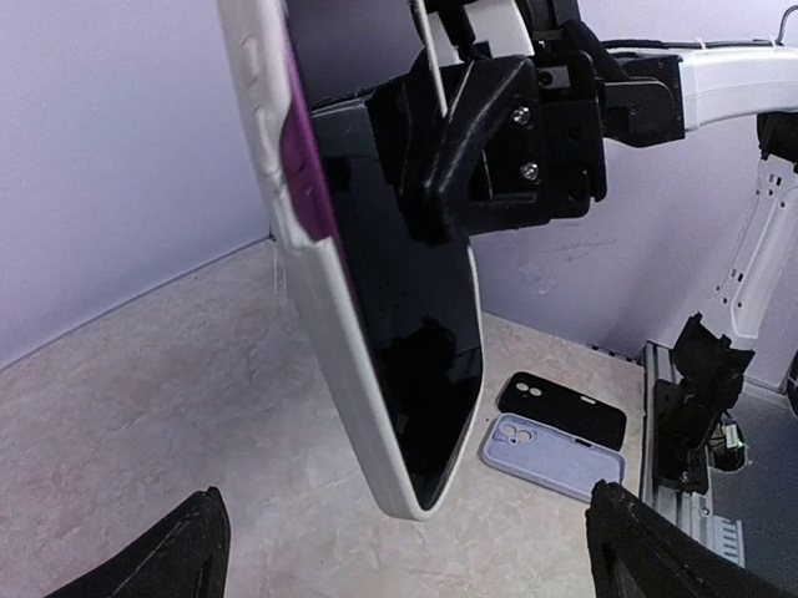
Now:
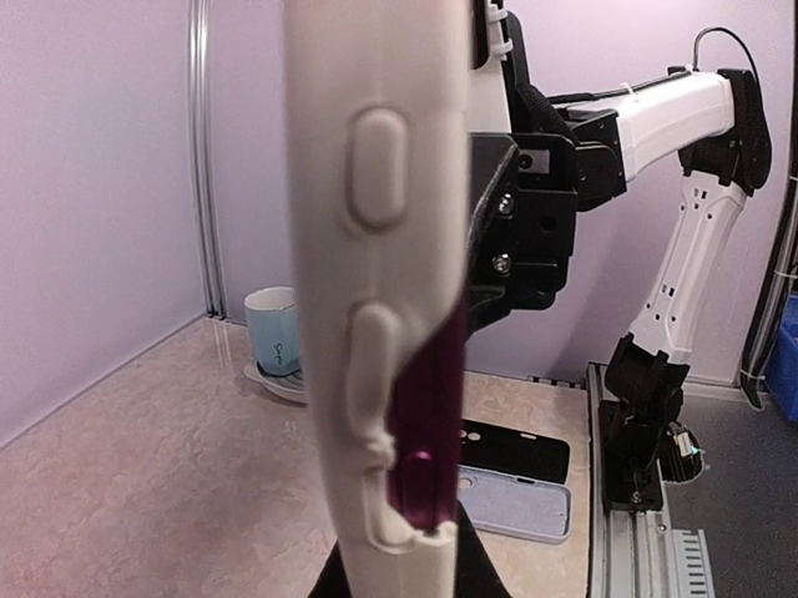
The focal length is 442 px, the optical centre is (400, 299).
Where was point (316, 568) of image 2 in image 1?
[368, 501]
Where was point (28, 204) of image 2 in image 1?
[105, 102]
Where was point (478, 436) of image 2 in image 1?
[539, 392]
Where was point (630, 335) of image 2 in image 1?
[698, 315]
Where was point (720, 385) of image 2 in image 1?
[767, 388]
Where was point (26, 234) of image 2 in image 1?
[100, 132]
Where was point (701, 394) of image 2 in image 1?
[750, 393]
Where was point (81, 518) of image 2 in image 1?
[122, 424]
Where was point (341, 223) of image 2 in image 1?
moved
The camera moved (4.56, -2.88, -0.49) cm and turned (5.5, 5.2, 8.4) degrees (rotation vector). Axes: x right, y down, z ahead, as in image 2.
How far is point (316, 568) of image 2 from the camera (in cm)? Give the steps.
In image 1: (368, 501)
Lens distortion: too large to triangulate
Depth ~ 33.9 cm
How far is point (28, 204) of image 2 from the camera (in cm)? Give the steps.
In image 1: (105, 102)
Lens distortion: too large to triangulate
Depth ~ 45.0 cm
